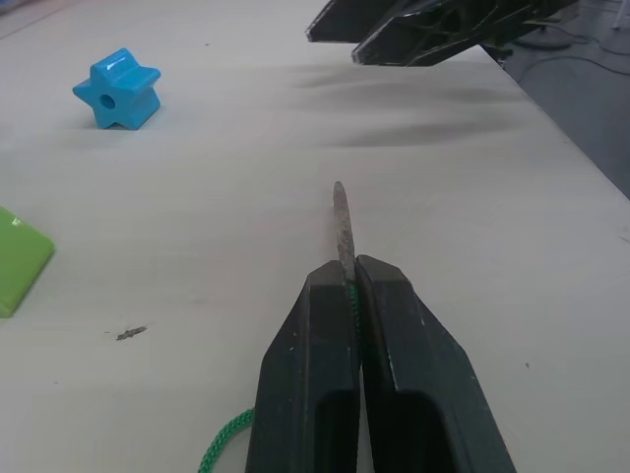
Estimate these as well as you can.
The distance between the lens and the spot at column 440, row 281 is 114 mm.
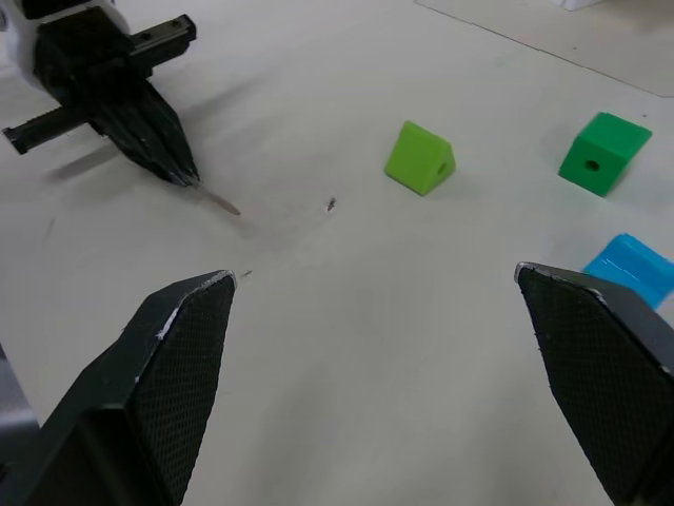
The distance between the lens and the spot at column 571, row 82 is 291 mm.
